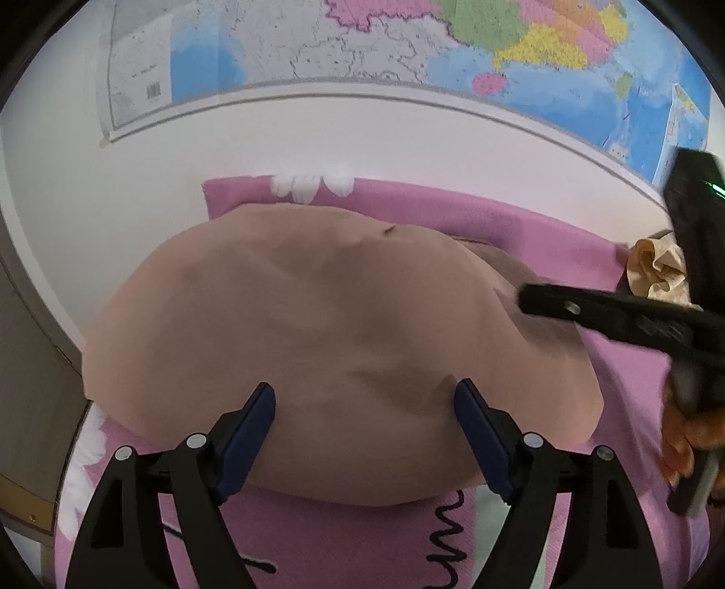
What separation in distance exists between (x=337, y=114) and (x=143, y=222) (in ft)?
1.081

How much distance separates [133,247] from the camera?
1.132 feet

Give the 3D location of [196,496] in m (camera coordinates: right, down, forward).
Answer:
(-0.040, 0.045, 0.047)

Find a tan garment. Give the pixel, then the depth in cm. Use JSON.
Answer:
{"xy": [326, 345], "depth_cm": 12.9}

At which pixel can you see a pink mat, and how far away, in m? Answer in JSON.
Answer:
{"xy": [535, 231], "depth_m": 0.266}

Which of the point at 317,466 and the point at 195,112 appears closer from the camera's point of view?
the point at 317,466

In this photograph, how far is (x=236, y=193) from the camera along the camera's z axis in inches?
10.65

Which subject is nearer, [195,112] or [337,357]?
[337,357]

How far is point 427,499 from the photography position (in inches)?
4.43

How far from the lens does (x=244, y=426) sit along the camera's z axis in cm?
8.1

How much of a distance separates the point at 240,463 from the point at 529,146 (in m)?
0.336

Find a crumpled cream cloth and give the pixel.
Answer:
(657,267)

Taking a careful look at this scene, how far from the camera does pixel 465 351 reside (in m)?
0.120

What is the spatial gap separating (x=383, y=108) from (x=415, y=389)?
0.249 m

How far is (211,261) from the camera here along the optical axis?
16.9 centimetres

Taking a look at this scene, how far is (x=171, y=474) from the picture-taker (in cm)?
5.2

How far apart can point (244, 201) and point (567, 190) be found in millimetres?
371

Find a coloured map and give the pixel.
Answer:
[521, 50]

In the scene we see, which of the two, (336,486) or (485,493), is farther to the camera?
(485,493)

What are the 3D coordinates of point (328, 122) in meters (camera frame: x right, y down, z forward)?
(-0.036, -0.187, 0.228)

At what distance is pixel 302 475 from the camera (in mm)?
94
